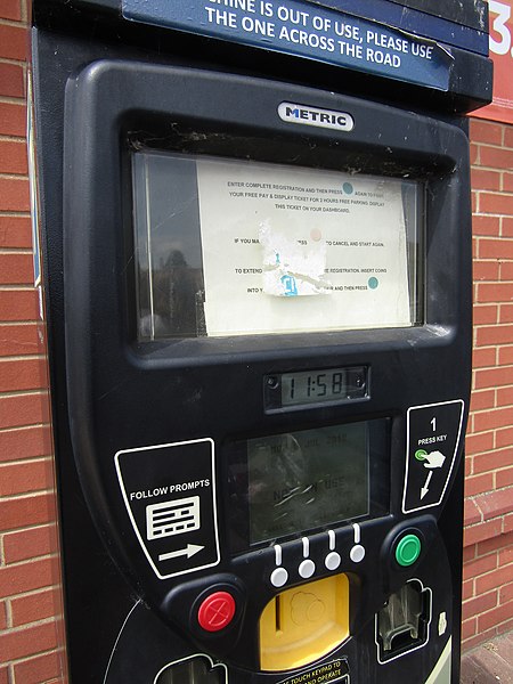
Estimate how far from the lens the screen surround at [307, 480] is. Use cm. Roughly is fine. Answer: approximately 75 cm
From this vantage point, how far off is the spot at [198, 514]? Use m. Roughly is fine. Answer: approximately 0.68 m
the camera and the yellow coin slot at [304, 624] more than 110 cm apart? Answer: no
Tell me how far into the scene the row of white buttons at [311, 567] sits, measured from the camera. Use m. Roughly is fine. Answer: approximately 0.73 m
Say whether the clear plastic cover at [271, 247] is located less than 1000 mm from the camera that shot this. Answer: yes
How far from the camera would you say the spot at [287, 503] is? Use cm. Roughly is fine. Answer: approximately 73 cm
